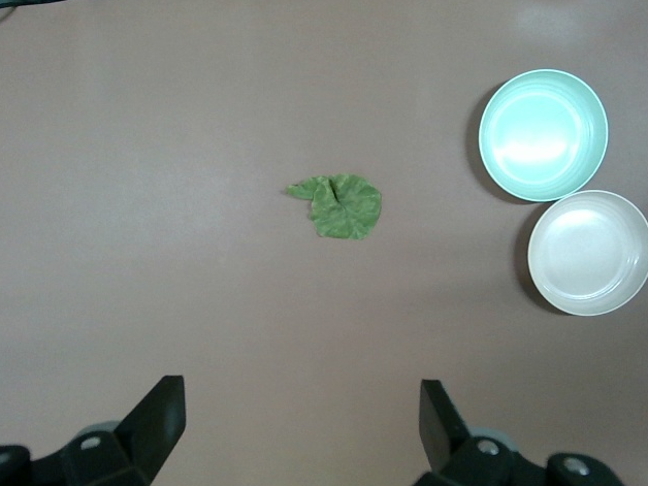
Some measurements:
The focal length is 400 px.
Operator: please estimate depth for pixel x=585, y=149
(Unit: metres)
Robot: 0.619 metres, roughly.
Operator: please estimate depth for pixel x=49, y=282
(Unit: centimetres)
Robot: About 65.0 centimetres from the camera.
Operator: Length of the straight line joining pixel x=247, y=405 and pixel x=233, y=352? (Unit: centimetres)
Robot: Around 9.2 centimetres, point to point.
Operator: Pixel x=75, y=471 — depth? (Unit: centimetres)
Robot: 9.4 centimetres from the camera.
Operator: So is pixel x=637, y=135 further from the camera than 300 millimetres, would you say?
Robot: Yes
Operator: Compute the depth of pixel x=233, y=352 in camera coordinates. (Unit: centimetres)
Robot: Approximately 65.6 centimetres.
